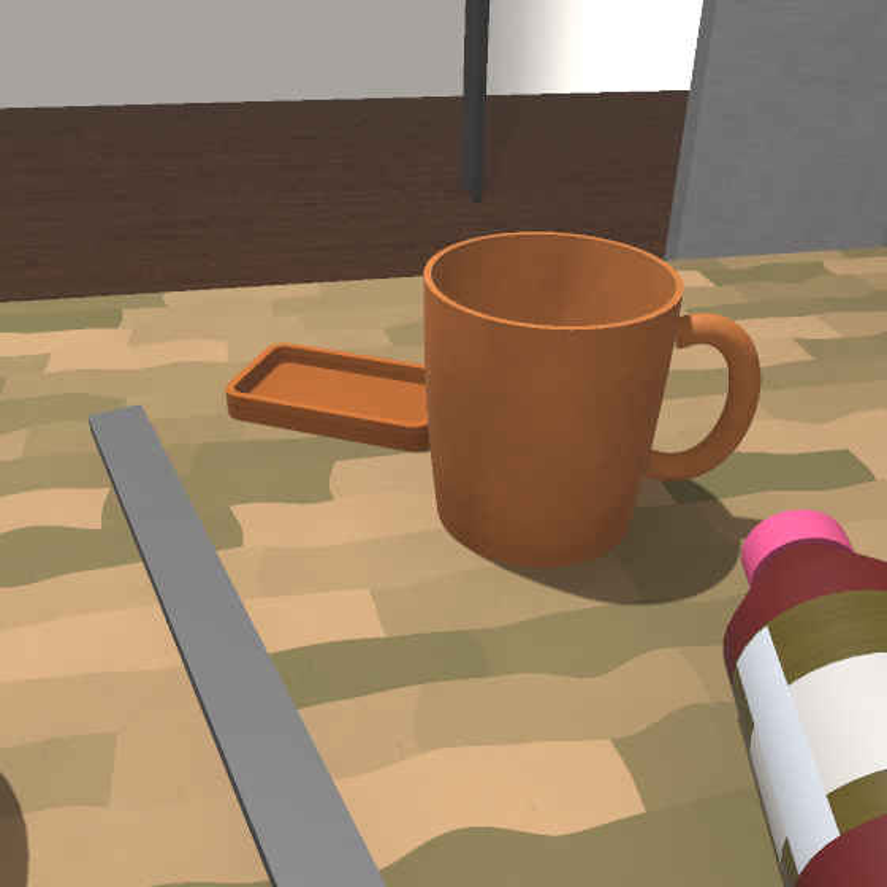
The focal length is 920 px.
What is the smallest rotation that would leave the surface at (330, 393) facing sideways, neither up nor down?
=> 90 deg
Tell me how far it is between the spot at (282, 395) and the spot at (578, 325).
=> 13.4 centimeters
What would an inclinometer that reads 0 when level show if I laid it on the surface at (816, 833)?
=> 67 deg
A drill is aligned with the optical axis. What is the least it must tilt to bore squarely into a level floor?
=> 58 deg
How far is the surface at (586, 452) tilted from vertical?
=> 3 deg
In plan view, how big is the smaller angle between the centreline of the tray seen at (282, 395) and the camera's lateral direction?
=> 18 deg
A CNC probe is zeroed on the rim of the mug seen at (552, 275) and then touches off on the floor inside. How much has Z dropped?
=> 8.5 centimeters
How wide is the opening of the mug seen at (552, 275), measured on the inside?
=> 7.6 centimeters
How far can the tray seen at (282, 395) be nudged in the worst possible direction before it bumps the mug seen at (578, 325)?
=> 1.8 centimeters
